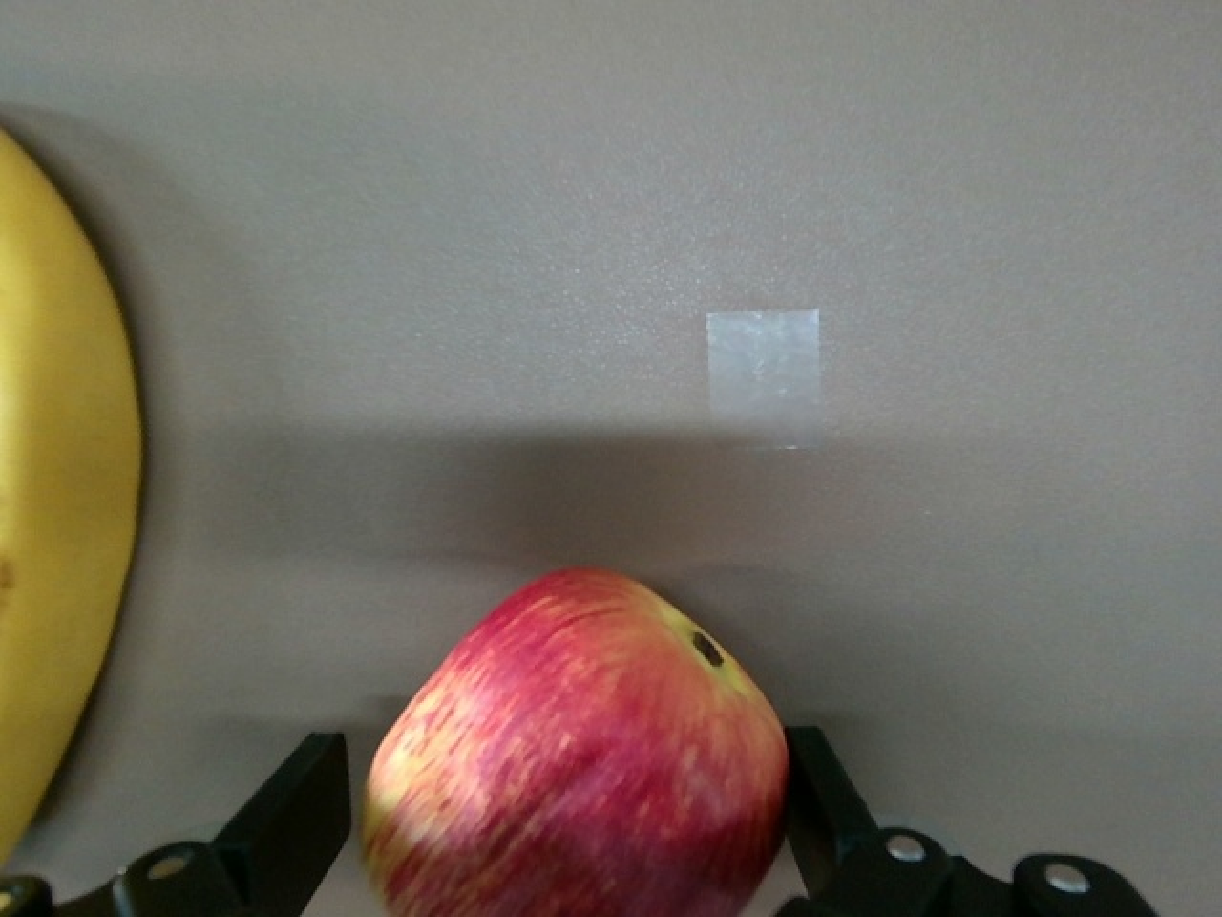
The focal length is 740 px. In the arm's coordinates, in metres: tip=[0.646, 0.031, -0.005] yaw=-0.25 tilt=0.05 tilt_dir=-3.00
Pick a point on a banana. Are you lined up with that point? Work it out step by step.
Banana: at (60, 518)
Where the gripper would land: (570, 746)
Gap right in the image: about -0.095 m
Gap up in the image: about 0.056 m
Image right, in the arm's axes = (cos(yaw), sin(yaw)) = (cos(-0.25), sin(-0.25)) = (0.969, -0.247)
Image up, in the arm's axes = (-sin(yaw), cos(yaw)) = (0.247, 0.969)
Move = gap right * image right + gap up * image up = -0.095 * (0.969, -0.247) + 0.056 * (0.247, 0.969) = (-0.078, 0.078) m
New position = tip + move = (0.646, 0.031) + (-0.078, 0.078) = (0.568, 0.109) m
Distance to move = sqrt((-0.078)^2 + 0.078^2) = 0.110 m
Lined up (within 0.02 m)? 0.110 >= 0.02, so no
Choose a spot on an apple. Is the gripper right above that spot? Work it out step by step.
Apple: at (583, 755)
Where the gripper would land: (570, 746)
Gap right in the image: about 0.008 m
Gap up in the image: about 0.023 m
Image right, in the arm's axes = (cos(yaw), sin(yaw)) = (cos(-0.25), sin(-0.25)) = (0.969, -0.247)
Image up, in the arm's axes = (-sin(yaw), cos(yaw)) = (0.247, 0.969)
Move = gap right * image right + gap up * image up = 0.008 * (0.969, -0.247) + 0.023 * (0.247, 0.969) = (0.013, 0.020) m
New position = tip + move = (0.646, 0.031) + (0.013, 0.020) = (0.659, 0.051) m
Distance to move = sqrt(0.013^2 + 0.020^2) = 0.024 m
Lined up (within 0.02 m)? 0.024 >= 0.02, so no
